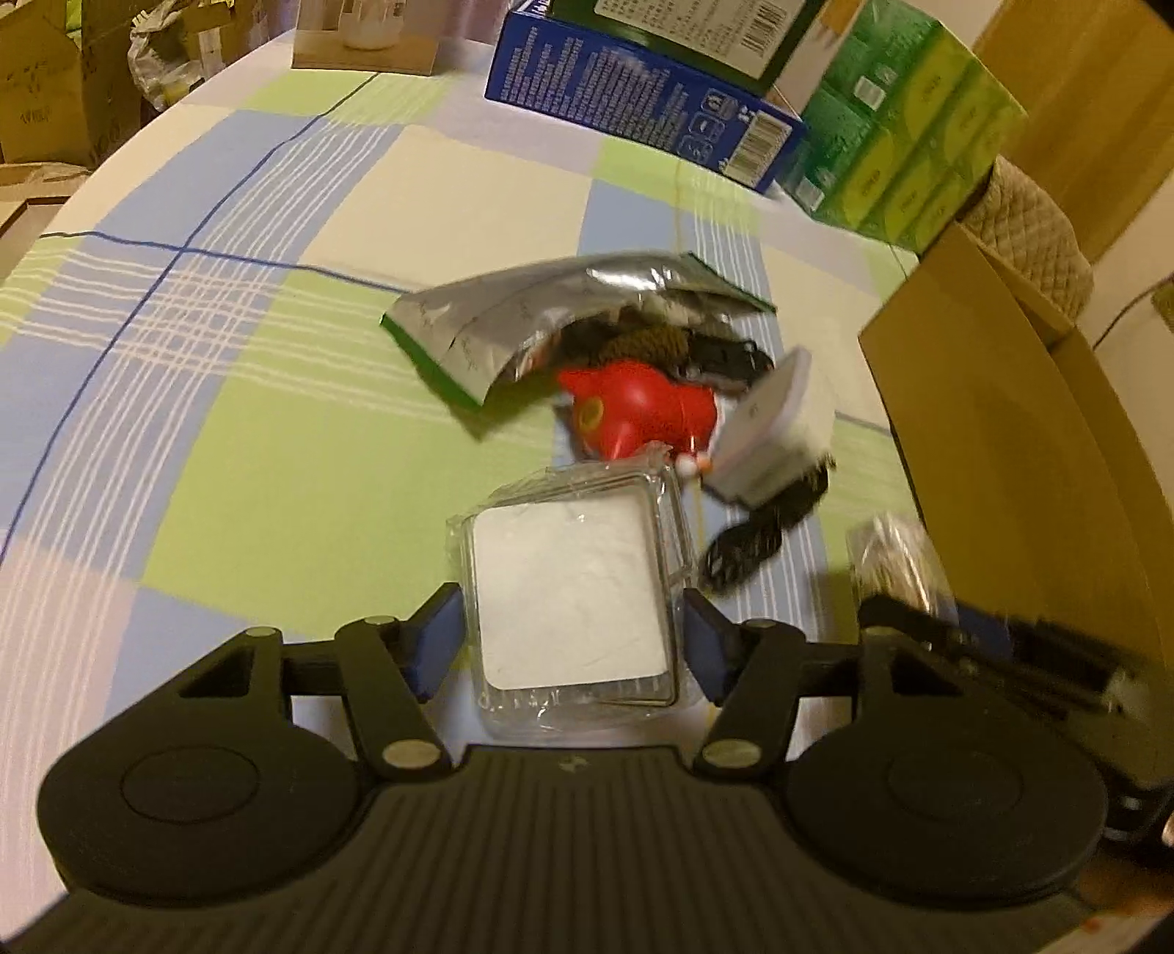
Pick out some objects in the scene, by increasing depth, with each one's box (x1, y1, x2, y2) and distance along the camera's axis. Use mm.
- clear plastic wrapper: [451, 445, 699, 739], 134 mm
- clear plastic wrapper: [847, 514, 958, 622], 193 mm
- white plastic box: [706, 347, 836, 508], 209 mm
- red toy figurine: [558, 360, 717, 461], 213 mm
- clear plastic wrapper: [385, 251, 774, 404], 214 mm
- black cable bundle: [701, 458, 834, 594], 219 mm
- brown cardboard box: [293, 0, 451, 76], 336 mm
- green tissue pack: [780, 0, 1024, 252], 382 mm
- blue box: [486, 0, 804, 192], 385 mm

